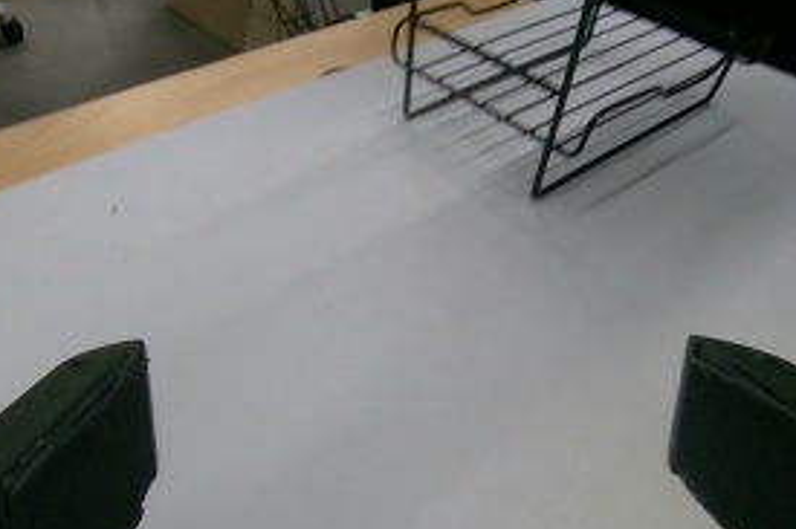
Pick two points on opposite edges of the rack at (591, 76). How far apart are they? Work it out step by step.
Actual size ≈ 22.5 cm
Opposite edges: (406, 91), (716, 91)
Size in pixels = 716 - 406 = 310 px
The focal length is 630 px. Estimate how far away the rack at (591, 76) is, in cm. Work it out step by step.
Depth = focal length * actual size / size in pixels = 630 * 22.5 / 310 = 45.7 cm
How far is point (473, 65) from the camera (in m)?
0.456
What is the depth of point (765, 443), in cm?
7.6
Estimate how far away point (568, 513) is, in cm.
22.6
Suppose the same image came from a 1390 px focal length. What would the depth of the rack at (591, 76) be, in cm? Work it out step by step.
Depth = focal length * actual size / size in pixels = 1390 * 22.5 / 310 = 100.9 cm
